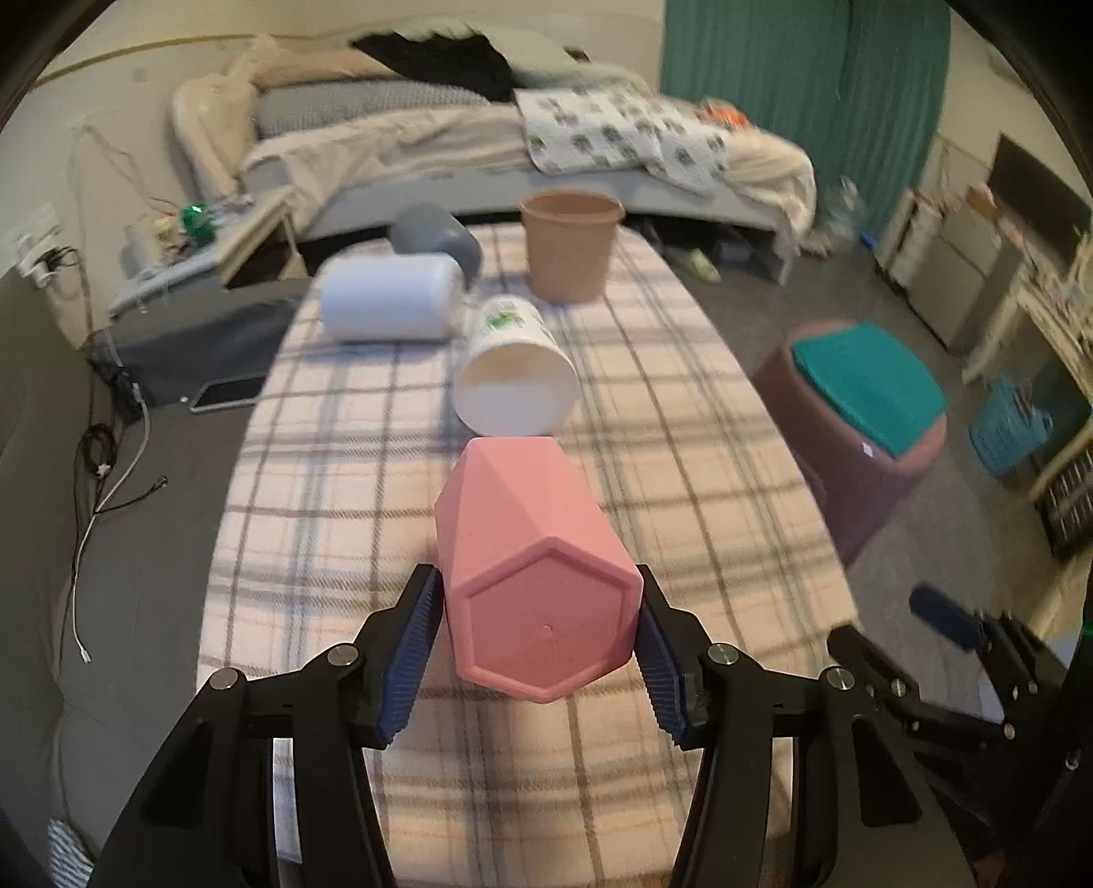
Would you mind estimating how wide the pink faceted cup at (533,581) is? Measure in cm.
approx. 4.5 cm
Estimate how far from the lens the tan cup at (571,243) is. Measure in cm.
approx. 30.9 cm
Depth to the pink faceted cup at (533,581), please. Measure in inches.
approx. 3.7 in
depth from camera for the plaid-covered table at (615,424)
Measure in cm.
approx. 27.5 cm
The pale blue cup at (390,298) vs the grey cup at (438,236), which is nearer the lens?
the pale blue cup
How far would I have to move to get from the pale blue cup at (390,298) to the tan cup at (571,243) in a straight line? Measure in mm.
approx. 151 mm
